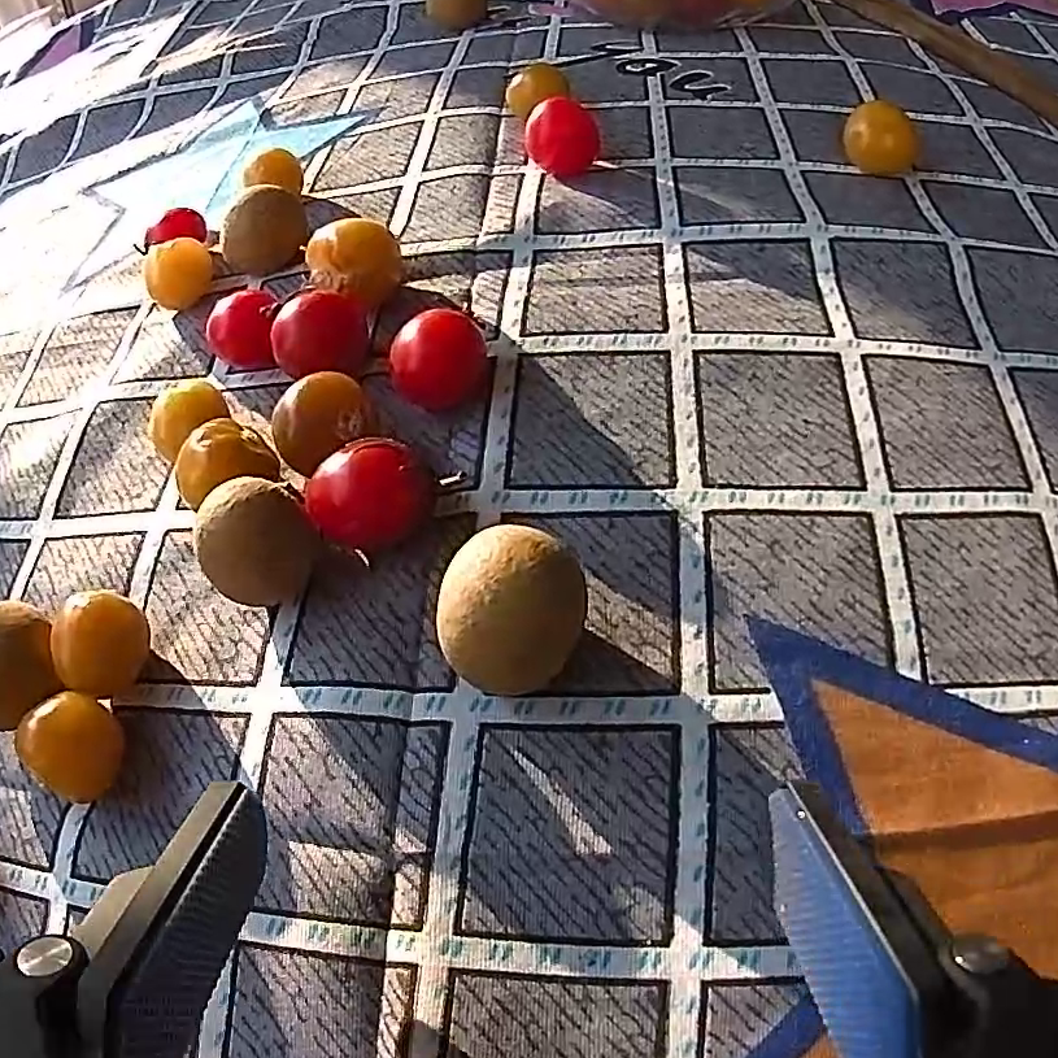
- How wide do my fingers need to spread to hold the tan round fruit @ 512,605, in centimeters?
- 2.3 centimeters
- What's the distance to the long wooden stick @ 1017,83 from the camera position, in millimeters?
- 222 millimeters
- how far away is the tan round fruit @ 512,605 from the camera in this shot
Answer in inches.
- 4.9 inches
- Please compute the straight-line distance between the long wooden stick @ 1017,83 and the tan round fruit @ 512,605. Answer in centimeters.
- 30.3 centimeters
